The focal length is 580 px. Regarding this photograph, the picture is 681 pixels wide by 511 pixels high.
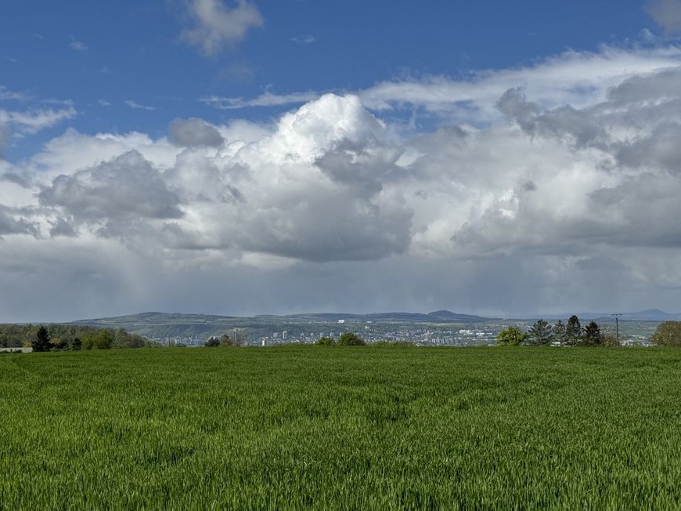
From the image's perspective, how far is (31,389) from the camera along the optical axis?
24.3 m

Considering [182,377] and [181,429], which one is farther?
[182,377]

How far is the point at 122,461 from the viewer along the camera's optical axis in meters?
10.4

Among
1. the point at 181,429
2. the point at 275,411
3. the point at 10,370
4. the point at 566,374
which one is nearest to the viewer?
the point at 181,429

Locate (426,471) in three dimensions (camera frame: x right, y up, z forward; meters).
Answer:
(1.32, -3.29, 8.84)

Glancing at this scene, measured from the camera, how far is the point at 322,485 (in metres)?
7.91

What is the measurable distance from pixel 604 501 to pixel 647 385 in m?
19.2

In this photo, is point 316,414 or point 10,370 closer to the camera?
point 316,414

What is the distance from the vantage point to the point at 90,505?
7311mm

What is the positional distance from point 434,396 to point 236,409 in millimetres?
7227

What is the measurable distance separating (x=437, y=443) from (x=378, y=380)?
14790mm

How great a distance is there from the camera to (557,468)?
8.94 metres

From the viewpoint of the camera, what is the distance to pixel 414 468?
9136 mm

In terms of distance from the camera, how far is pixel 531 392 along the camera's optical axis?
74.3 ft

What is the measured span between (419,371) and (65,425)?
1997cm

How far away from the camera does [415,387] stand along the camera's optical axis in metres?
22.7

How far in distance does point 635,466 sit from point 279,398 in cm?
1208

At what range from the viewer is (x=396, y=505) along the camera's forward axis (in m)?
6.82

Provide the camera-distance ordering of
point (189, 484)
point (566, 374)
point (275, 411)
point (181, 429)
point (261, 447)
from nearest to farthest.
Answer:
point (189, 484)
point (261, 447)
point (181, 429)
point (275, 411)
point (566, 374)

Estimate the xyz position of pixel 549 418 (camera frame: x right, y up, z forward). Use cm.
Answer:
(522, -407, 1454)

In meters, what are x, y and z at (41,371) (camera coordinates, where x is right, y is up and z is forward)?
(-17.95, -6.95, 34.83)

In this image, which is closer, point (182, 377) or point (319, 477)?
point (319, 477)

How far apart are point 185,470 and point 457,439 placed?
5.39 meters
